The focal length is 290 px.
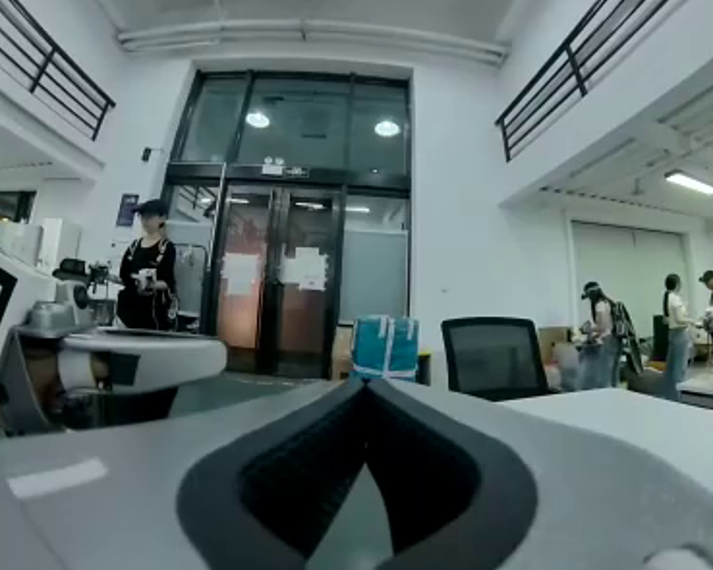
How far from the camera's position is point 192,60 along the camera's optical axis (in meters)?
3.386

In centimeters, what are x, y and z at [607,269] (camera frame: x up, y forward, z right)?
(10.5, 346.3, 361.9)

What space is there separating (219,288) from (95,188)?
8.021 feet

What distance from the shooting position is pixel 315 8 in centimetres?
312.6

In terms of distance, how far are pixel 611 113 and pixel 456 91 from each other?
2.447m

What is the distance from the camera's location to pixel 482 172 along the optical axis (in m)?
3.414

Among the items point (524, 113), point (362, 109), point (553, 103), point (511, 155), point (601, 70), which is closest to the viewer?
point (601, 70)

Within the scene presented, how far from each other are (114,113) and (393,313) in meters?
5.142

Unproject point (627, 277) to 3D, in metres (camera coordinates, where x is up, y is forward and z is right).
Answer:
(-0.027, 3.451, 4.018)

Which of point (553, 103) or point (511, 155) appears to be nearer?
point (553, 103)

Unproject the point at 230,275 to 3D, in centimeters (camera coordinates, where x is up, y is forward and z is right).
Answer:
(9.6, 358.2, -159.5)

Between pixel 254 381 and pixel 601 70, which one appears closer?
pixel 601 70

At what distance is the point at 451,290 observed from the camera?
3343mm

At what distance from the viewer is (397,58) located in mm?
3439

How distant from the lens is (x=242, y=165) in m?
3.544

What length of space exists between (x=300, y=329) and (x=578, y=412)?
125.32 inches

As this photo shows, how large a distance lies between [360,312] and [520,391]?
8.255 feet

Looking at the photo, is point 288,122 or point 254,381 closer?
point 254,381

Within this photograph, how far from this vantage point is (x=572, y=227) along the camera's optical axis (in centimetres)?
348.3

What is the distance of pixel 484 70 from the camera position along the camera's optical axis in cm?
346.5

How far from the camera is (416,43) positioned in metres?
3.200

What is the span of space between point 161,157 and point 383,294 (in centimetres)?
354.6

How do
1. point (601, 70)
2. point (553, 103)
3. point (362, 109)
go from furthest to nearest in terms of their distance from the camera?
1. point (362, 109)
2. point (553, 103)
3. point (601, 70)
